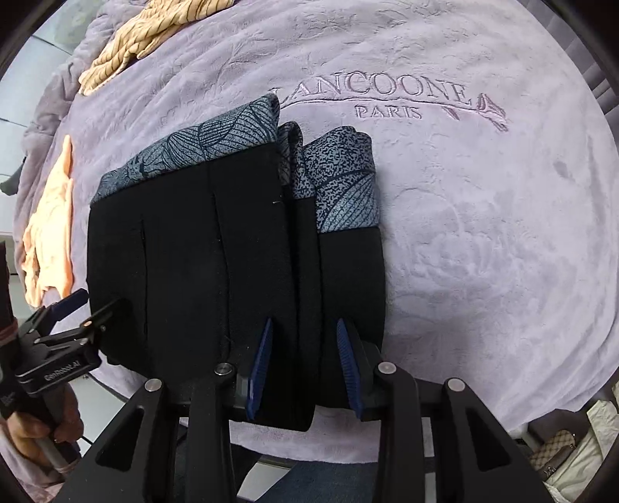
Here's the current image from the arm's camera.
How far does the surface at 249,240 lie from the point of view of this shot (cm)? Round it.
12
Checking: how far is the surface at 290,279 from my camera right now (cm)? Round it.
12
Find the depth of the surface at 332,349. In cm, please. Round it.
12
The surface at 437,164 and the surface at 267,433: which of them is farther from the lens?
surface at 267,433
